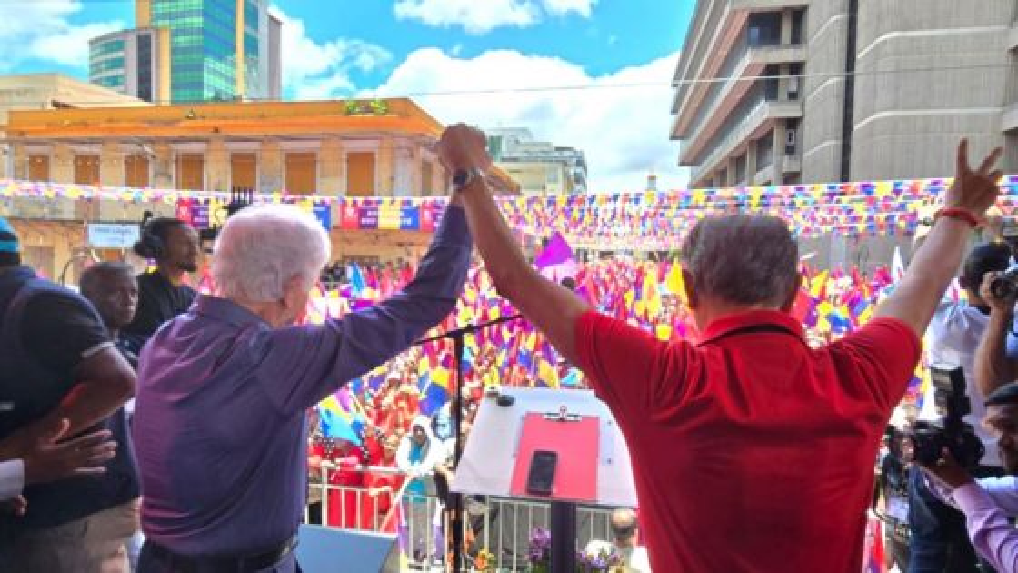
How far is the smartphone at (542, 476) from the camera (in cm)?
162.8
